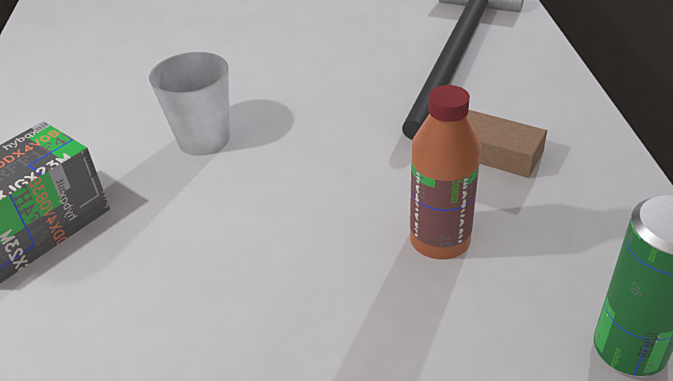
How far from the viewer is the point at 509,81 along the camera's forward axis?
0.793 metres

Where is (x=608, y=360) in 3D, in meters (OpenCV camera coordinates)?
(0.196, 0.123, 0.498)

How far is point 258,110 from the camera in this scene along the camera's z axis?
2.546 feet

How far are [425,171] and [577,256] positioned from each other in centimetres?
16.1

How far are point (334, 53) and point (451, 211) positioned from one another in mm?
372

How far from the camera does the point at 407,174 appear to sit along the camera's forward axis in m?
0.679

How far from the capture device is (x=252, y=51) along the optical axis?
0.875 metres

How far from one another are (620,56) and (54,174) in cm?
111.2

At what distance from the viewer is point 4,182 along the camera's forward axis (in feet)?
1.908

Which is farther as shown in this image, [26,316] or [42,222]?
[42,222]

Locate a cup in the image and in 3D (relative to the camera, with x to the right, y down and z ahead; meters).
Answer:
(196,109), at (-0.136, -0.079, 0.672)

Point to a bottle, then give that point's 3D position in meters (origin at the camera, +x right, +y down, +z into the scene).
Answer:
(444,176), at (0.083, -0.011, 0.531)

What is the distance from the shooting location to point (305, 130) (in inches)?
29.25

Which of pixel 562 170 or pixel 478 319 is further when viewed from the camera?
pixel 562 170

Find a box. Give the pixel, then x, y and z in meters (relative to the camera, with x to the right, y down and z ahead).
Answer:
(508, 143), at (0.165, -0.045, 0.663)

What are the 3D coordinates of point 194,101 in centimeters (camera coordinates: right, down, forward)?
(-13.7, -8.5, 66.5)

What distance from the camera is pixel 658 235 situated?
417mm

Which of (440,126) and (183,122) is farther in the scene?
(183,122)

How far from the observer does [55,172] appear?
0.597 m

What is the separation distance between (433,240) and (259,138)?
24.7 centimetres

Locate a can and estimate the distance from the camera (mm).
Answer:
[640, 294], 443 mm
